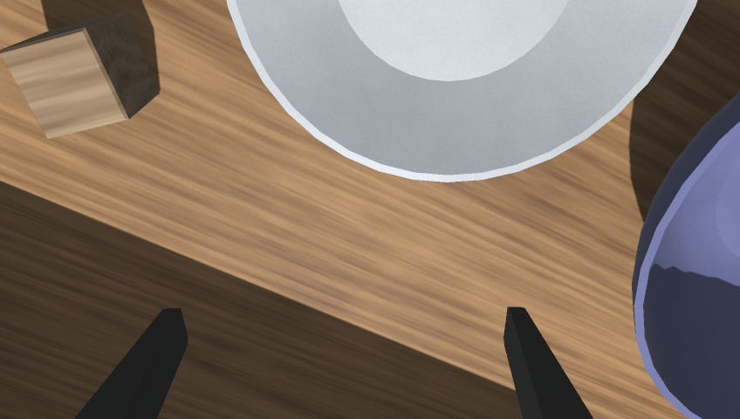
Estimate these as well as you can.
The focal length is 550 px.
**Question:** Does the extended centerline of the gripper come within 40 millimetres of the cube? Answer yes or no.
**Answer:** No

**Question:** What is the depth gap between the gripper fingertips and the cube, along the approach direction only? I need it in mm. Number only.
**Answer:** 83

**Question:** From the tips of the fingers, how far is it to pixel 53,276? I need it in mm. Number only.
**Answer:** 200

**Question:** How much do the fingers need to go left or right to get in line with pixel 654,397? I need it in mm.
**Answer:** right: 154

